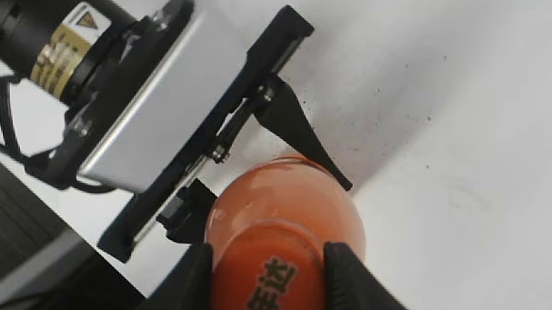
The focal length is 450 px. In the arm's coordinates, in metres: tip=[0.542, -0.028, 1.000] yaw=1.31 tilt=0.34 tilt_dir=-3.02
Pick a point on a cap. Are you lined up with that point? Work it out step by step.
Cap: at (267, 294)
Going straight down, the gripper lands at: (269, 278)
Gap right in the picture ≈ 0.001 m
Gap up in the picture ≈ 0.000 m
Picture right, in the arm's axes = (cos(yaw), sin(yaw)) = (cos(1.31), sin(1.31)) = (0.258, 0.966)
Picture up, in the arm's axes = (-sin(yaw), cos(yaw)) = (-0.966, 0.258)
Move = gap right × picture right + gap up × picture up = 0.001 × (0.258, 0.966) + 0.000 × (-0.966, 0.258) = (0.000, 0.001) m
Goal = tip + move = (0.542, -0.028) + (0.000, 0.001) = (0.542, -0.027) m
Distance to move = √(0.000² + 0.001²) = 0.001 m
Lined up (within 0.02 m)? 0.001 < 0.02, so yes
